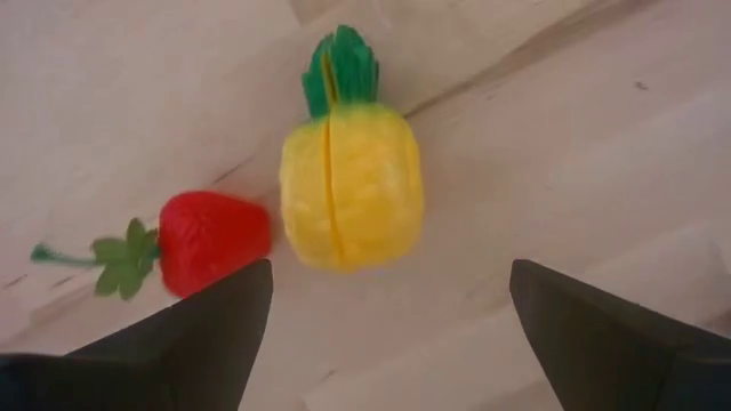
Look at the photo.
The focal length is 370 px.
<question>After the yellow pineapple-shaped toy and the red strawberry near (211, 242) trade places, the yellow pineapple-shaped toy ends up on which side of where it started in the image, left or right?
1. left 2. right</question>
<answer>1</answer>
<question>Camera's-eye view: which sideways move, right or left, would risk hitting the red strawberry near (211, 242)?
1. right 2. left</question>
<answer>2</answer>
